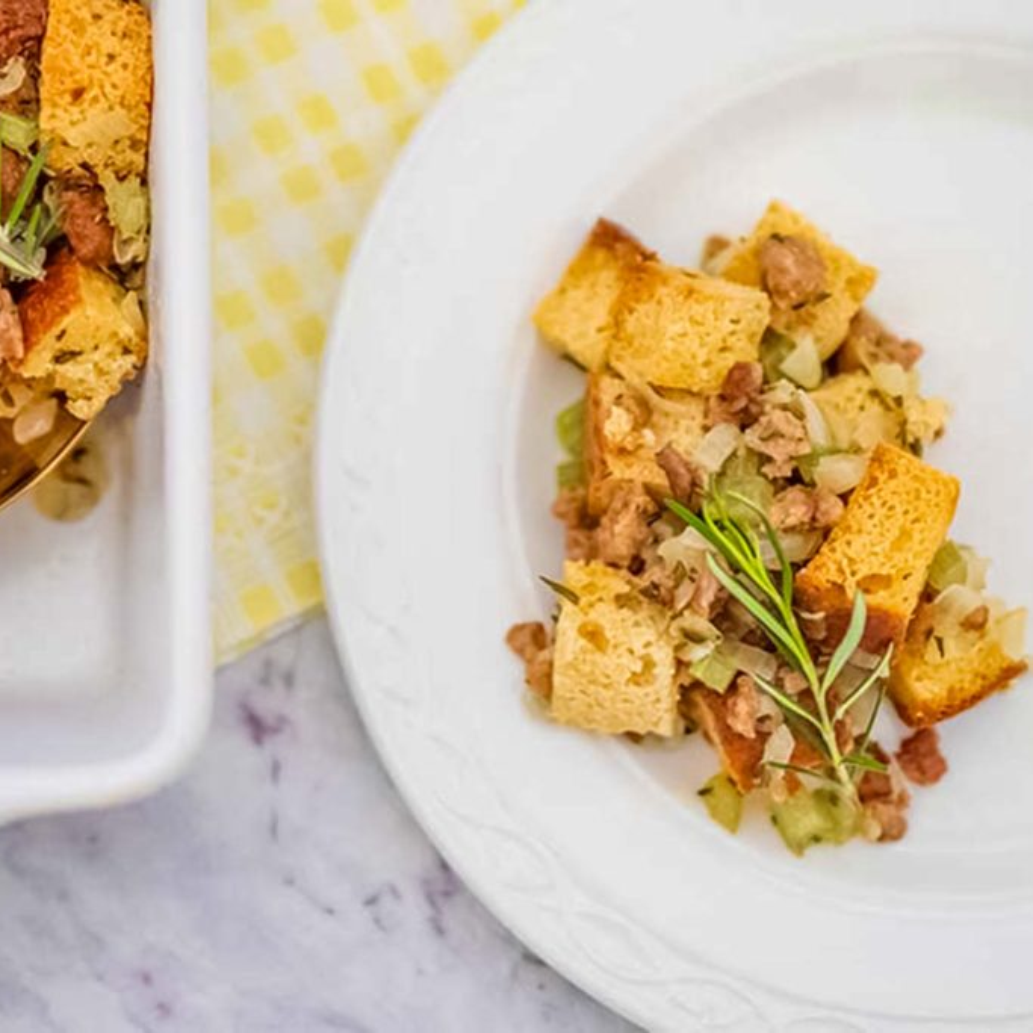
**Question:** What would a ruler say the fresh herb garnish near (790, 635) is, lengthwise? Give it in cm. A rough figure will do.
**Answer:** ~8 centimetres

**Question:** What would a ruler say the golden toasted bread cube near (880, 545) is, lengthwise? Give it in cm. A rough figure will do.
**Answer:** ~4 centimetres

**Question:** What would you say the width of the serving of stuffing on plate near (758, 531) is? Give it in cm. A rough figure will do.
**Answer:** ~11 centimetres

**Question:** Give the depth of the serving of stuffing on plate near (758, 531) relative to the camera. Give it in cm. A rough figure will do.
**Answer:** ~63 centimetres

**Question:** Could you tell me the width of the fresh herb garnish near (790, 635)? Give it in cm. A rough figure will do.
**Answer:** ~3 centimetres

**Question:** Work out how far the golden toasted bread cube near (880, 545) is from the camera's viewpoint. Give it in cm. A rough figure will do.
**Answer:** ~62 centimetres

